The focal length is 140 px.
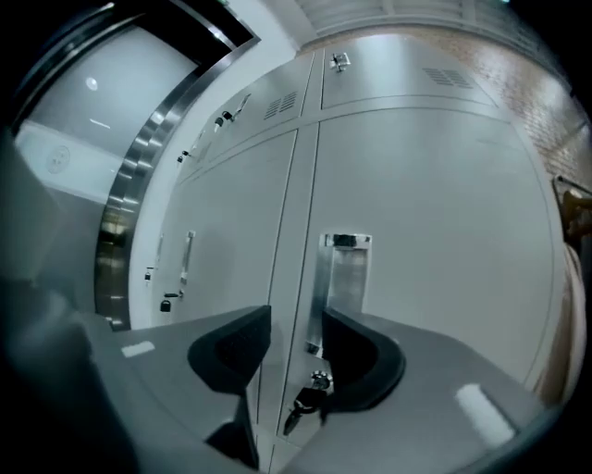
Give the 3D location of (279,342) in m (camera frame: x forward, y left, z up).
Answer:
(0.117, 0.017, -0.103)

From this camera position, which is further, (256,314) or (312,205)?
(312,205)

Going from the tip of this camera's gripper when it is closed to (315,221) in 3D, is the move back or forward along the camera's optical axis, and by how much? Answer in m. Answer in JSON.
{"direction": "forward", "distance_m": 0.019}

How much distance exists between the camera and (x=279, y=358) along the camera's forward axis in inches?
4.44

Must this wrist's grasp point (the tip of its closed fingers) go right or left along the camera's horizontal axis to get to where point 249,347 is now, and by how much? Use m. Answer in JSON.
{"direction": "left", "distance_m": 0.021}

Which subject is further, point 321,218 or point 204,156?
point 204,156

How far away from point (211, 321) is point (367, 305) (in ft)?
0.338

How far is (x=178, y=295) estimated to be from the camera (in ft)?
0.771

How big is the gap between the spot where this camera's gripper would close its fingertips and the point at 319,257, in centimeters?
4.5

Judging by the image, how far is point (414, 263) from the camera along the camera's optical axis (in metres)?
0.081

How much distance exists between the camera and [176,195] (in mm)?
397

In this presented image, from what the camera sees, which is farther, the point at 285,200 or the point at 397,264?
the point at 285,200

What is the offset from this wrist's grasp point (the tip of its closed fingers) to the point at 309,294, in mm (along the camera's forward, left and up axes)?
(8, -18, 3)

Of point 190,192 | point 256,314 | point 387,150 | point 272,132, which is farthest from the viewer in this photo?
point 190,192

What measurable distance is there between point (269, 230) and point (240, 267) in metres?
0.060

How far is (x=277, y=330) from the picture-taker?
121 millimetres

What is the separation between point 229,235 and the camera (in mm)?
182

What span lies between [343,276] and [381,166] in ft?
0.331

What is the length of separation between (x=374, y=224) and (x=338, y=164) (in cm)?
6.9

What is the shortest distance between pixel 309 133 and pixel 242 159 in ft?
0.402

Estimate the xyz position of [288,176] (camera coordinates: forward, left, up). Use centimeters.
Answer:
(15.3, 1.0, 6.9)

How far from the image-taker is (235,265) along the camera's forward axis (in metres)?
0.165

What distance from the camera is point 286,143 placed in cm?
16.8

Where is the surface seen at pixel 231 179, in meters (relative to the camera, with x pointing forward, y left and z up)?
(0.213, 0.110, 0.097)

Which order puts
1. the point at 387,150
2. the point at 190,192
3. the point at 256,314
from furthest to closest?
the point at 190,192
the point at 387,150
the point at 256,314

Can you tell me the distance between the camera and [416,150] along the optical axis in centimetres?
9.1

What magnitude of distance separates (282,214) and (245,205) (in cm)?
6.6
